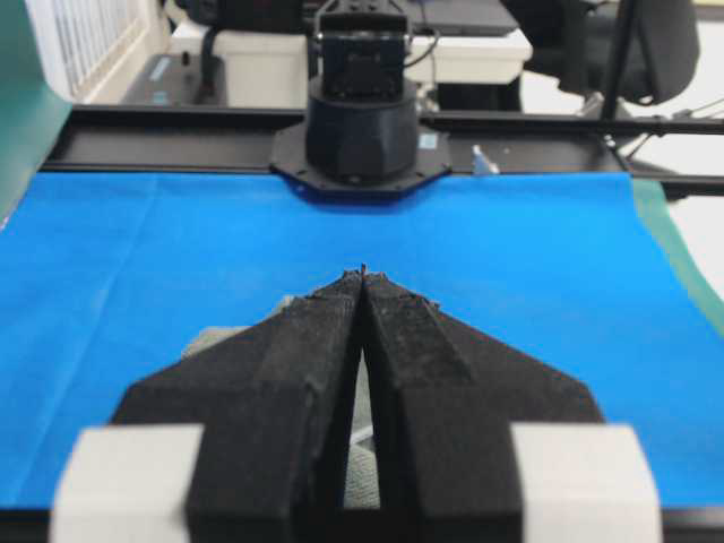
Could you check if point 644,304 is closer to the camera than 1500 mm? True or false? true
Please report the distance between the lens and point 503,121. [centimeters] 98.1 cm
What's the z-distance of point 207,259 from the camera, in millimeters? 692 mm
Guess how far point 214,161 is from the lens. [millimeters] 862 mm
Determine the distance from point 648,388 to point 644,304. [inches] 4.5 in
